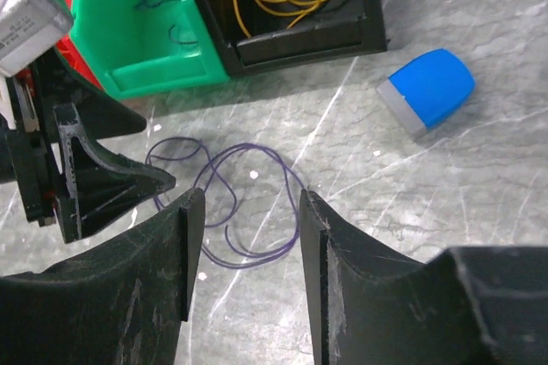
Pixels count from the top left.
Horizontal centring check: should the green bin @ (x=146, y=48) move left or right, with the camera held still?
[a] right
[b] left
[a]
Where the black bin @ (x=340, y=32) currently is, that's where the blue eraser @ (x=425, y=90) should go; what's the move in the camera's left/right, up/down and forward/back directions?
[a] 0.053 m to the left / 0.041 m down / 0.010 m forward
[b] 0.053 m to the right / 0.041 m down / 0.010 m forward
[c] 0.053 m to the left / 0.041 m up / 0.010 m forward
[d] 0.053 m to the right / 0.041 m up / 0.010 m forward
[c]
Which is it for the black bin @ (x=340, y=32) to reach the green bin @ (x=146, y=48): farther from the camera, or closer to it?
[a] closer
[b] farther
[b]
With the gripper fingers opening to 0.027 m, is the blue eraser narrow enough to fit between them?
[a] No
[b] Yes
[a]
